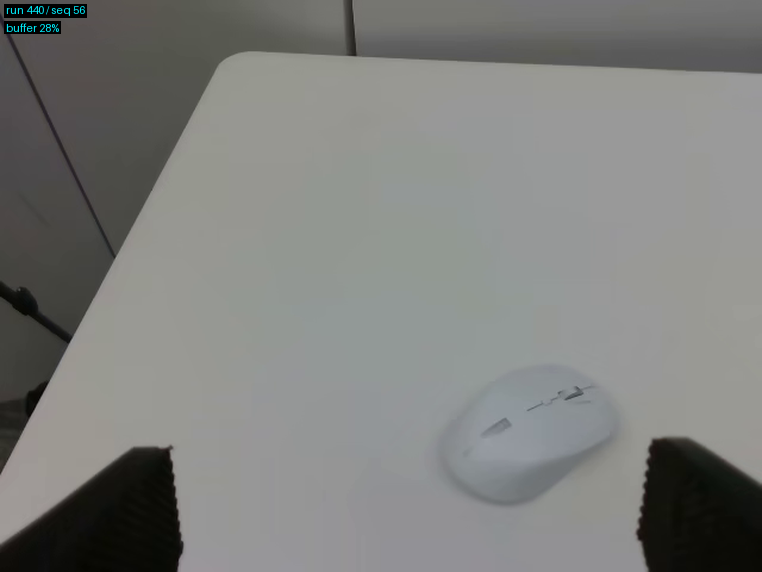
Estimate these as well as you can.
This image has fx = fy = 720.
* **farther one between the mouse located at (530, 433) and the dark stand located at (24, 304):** dark stand
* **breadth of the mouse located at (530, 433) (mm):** 65
